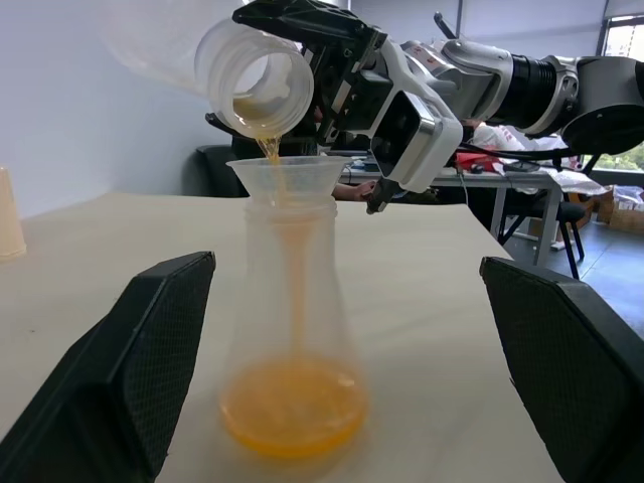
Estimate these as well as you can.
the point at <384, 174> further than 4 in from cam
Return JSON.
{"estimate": true}
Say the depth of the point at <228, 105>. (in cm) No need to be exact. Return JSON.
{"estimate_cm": 18}
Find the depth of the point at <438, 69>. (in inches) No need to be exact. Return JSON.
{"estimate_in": 11}
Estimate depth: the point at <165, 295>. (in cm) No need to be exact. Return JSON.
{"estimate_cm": 7}
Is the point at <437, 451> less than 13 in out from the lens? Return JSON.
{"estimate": true}
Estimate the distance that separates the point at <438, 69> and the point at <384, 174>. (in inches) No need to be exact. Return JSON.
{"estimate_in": 5}
